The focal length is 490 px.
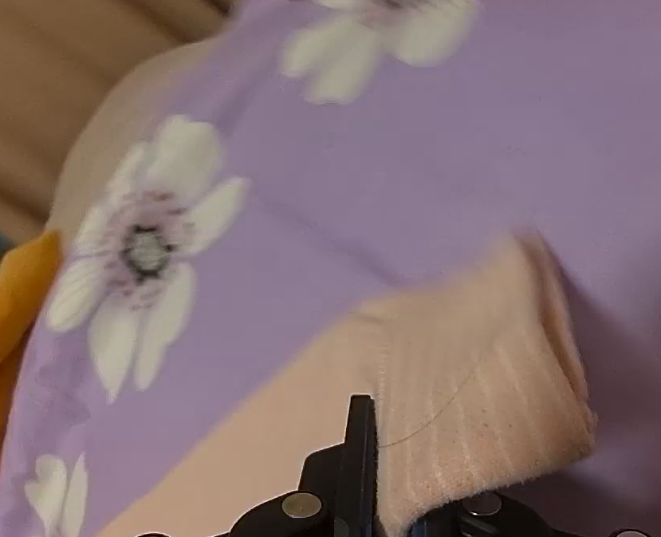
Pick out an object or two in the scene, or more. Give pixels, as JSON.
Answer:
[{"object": "pink sleeve", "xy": [489, 390]}]

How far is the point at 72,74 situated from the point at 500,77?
1147mm

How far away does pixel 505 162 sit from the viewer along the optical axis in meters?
0.182

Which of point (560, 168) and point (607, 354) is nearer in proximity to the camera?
point (607, 354)

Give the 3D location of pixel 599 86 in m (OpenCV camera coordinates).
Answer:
(0.104, -0.073, 0.164)

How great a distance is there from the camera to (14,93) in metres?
0.970

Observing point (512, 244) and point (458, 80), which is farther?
point (458, 80)

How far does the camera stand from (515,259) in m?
0.144

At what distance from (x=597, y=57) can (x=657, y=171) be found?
0.245 feet

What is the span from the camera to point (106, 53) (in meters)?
1.037

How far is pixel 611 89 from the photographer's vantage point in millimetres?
159

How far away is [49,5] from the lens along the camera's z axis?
3.069ft

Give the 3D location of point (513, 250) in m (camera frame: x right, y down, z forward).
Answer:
(0.058, -0.006, 0.149)

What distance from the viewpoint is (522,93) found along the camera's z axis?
0.641 ft

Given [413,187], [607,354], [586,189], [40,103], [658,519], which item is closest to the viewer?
[658,519]

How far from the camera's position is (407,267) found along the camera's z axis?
19.6 cm

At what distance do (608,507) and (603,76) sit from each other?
0.159 m

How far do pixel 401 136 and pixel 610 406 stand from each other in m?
0.176
